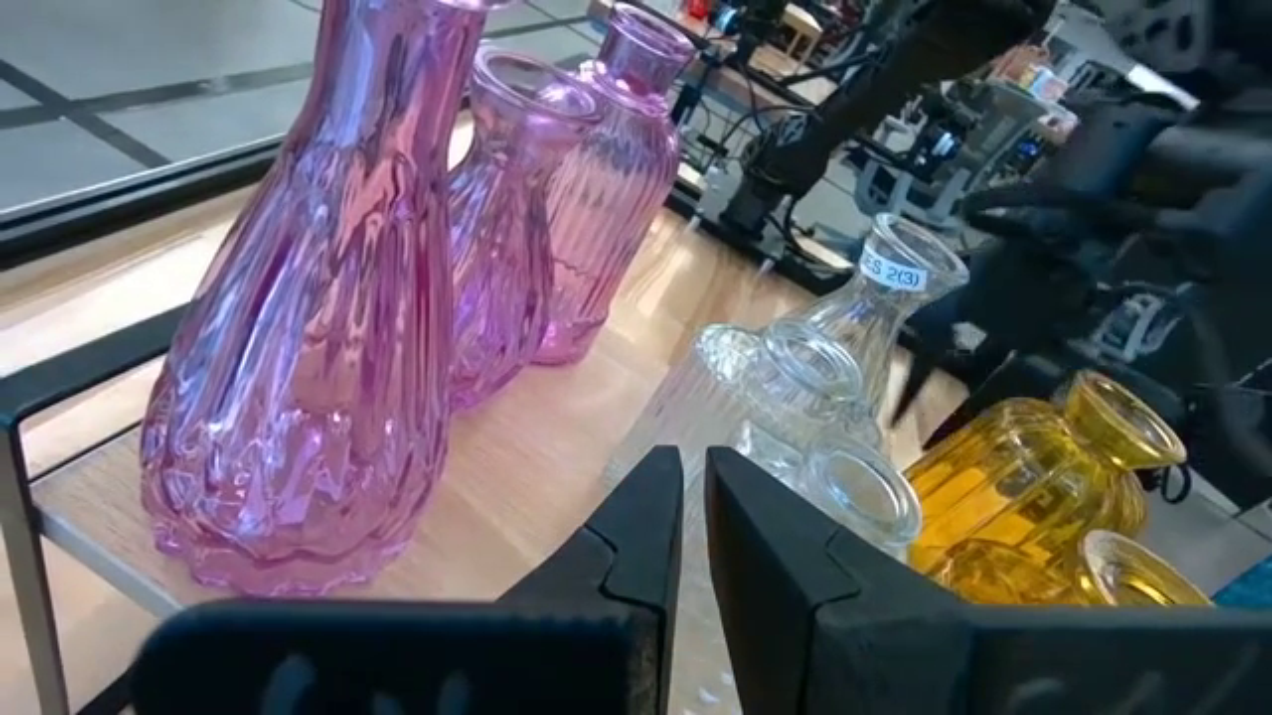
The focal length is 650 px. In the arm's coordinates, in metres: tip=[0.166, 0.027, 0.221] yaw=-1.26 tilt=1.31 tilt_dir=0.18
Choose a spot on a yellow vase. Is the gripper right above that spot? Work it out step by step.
Yellow vase: at (1026, 483)
Spot straight below the gripper: (528, 706)
Error right in the image ~ 0.126 m
Error up in the image ~ 0.058 m
Image right, in the arm's axes = (cos(yaw), sin(yaw)) = (cos(-1.26), sin(-1.26)) = (0.306, -0.952)
Image up, in the arm's axes = (-sin(yaw), cos(yaw)) = (0.952, 0.306)
Move = error right * image right + error up * image up = 0.126 * (0.306, -0.952) + 0.058 * (0.952, 0.306) = (0.094, -0.102) m
New position = tip + move = (0.166, 0.027) + (0.094, -0.102) = (0.260, -0.075) m
Distance to move = sqrt(0.094**2 + (-0.102)**2) = 0.139 m
Lined up (within 0.02 m)? 0.139 >= 0.02, so no
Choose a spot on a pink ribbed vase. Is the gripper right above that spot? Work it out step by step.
Pink ribbed vase: at (537, 108)
Spot straight below the gripper: (528, 706)
Error right in the image ~ -0.048 m
Error up in the image ~ 0.100 m
Image right, in the arm's axes = (cos(yaw), sin(yaw)) = (cos(-1.26), sin(-1.26)) = (0.306, -0.952)
Image up, in the arm's axes = (-sin(yaw), cos(yaw)) = (0.952, 0.306)
Move = error right * image right + error up * image up = -0.048 * (0.306, -0.952) + 0.100 * (0.952, 0.306) = (0.081, 0.076) m
New position = tip + move = (0.166, 0.027) + (0.081, 0.076) = (0.247, 0.103) m
Distance to move = sqrt(0.081**2 + 0.076**2) = 0.111 m
Lined up (within 0.02 m)? 0.111 >= 0.02, so no
